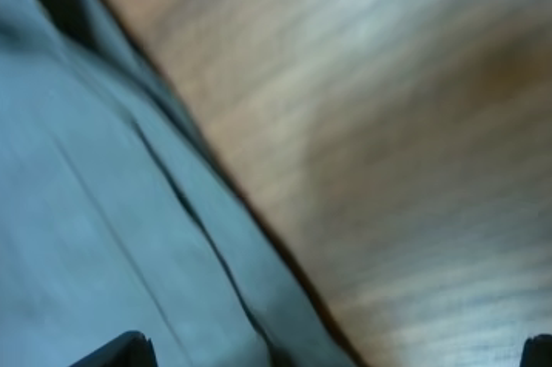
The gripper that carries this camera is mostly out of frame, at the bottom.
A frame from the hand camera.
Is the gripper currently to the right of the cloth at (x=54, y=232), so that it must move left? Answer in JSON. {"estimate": true}
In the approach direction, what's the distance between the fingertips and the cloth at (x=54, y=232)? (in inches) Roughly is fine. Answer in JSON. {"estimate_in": 4}
